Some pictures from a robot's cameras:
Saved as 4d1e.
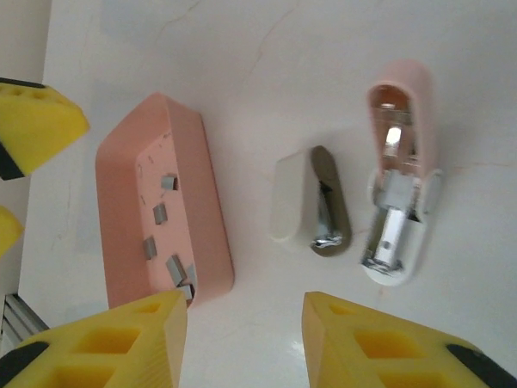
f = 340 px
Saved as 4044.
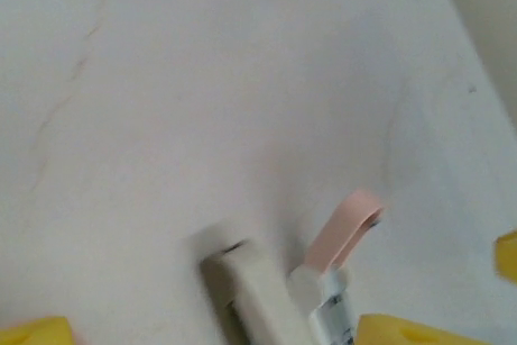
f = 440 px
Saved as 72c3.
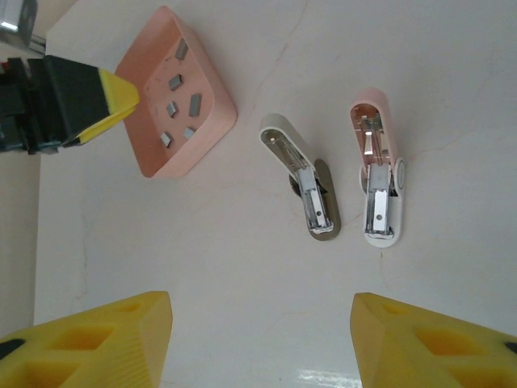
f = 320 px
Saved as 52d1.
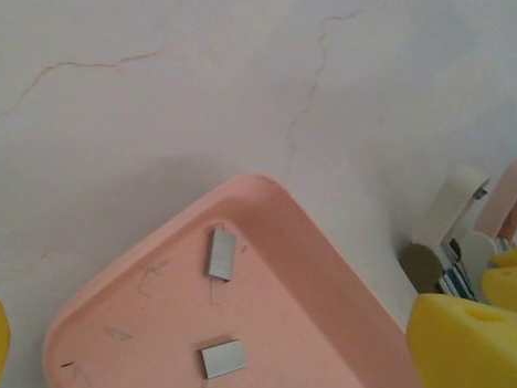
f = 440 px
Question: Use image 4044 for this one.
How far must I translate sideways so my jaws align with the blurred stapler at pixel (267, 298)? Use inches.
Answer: 1.1 inches right

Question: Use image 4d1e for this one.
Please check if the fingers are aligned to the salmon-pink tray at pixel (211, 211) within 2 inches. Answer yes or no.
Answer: No

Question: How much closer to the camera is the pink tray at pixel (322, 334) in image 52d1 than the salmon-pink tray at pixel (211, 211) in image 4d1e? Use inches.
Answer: 1.5 inches

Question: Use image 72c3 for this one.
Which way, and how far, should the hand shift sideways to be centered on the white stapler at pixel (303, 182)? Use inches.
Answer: 1.4 inches right

